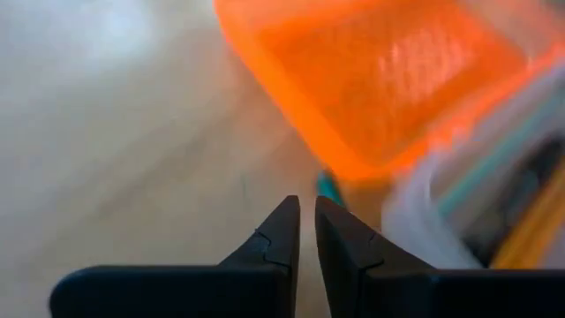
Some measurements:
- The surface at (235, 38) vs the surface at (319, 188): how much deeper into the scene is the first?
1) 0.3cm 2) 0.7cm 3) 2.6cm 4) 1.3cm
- 3) 2.6cm
